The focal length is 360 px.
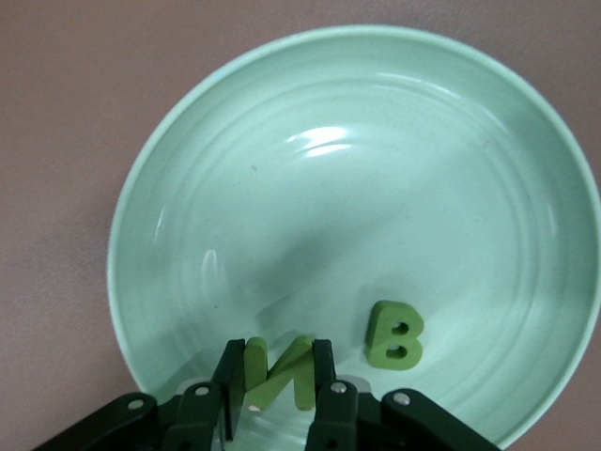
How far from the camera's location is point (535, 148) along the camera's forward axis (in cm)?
14.2

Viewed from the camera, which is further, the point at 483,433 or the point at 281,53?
the point at 483,433

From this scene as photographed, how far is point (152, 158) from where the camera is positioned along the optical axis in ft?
0.44

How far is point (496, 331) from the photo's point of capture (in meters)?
0.17

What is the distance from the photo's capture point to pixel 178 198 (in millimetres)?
153

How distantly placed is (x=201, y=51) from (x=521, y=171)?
0.466 feet

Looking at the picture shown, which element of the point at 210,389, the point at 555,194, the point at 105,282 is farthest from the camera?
the point at 105,282

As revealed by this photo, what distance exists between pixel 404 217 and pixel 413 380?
3.17 inches

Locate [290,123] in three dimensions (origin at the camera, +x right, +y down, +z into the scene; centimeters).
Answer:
(-0.5, -4.3, 15.2)

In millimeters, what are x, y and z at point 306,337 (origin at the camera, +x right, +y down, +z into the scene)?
(2, 49, 161)

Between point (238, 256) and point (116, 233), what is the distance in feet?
0.17

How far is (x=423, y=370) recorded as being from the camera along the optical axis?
17.5 cm

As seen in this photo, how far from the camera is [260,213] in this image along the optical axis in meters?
0.16

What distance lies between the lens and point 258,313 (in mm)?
169

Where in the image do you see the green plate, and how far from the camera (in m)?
(188,188), 0.154 m

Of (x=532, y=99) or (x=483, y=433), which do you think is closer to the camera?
(x=532, y=99)

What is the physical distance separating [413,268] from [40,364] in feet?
0.61

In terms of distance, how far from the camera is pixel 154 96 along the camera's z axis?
0.15 meters
